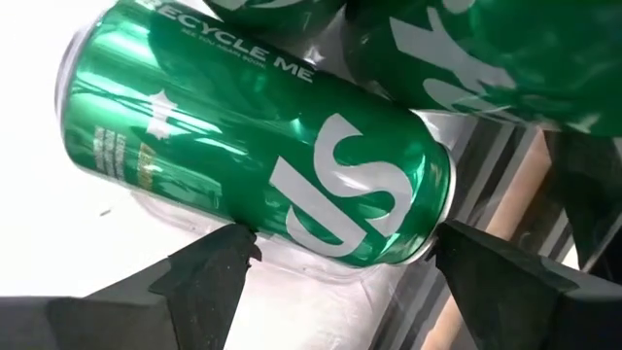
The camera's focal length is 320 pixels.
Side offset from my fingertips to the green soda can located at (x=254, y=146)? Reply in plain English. For the fingers to line up with the green soda can located at (x=254, y=146), the hand should shift 2.7 centimeters to the left.
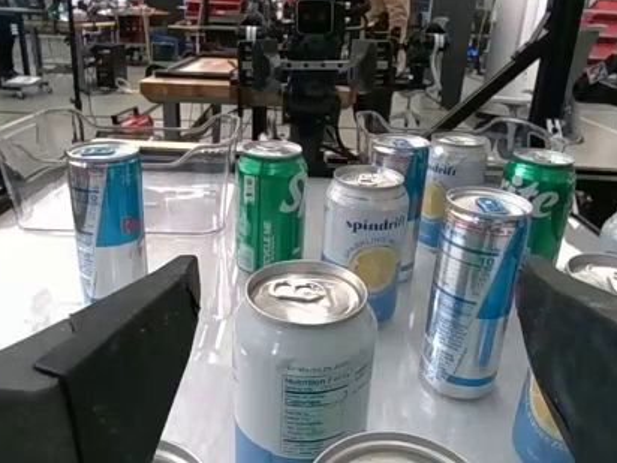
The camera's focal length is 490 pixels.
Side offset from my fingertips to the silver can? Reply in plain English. For the fingers to line up with the silver can, the hand should shift 1.5 centimeters to the left.
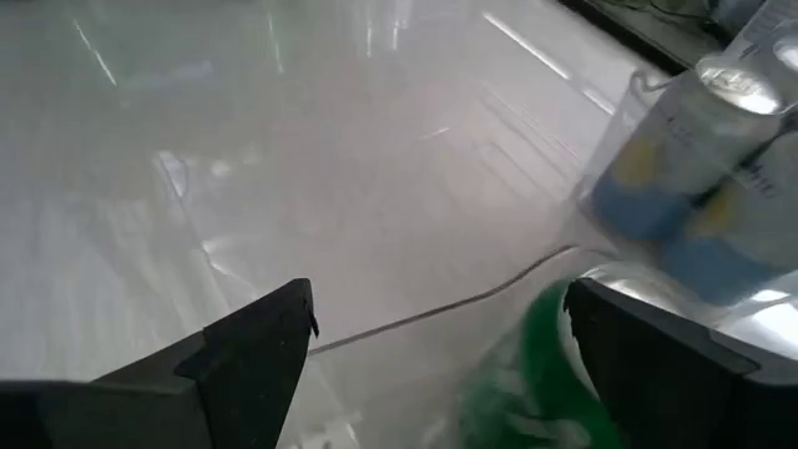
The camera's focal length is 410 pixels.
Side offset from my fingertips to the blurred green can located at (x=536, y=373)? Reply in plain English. For the fingers to line up with the blurred green can located at (x=536, y=373), the hand should shift 3.3 centimeters to the right.
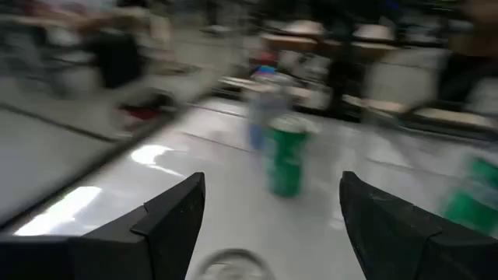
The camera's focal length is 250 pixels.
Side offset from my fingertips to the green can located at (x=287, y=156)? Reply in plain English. For the fingers to line up with the green can located at (x=287, y=156), the hand should shift 4.1 centimeters to the right.
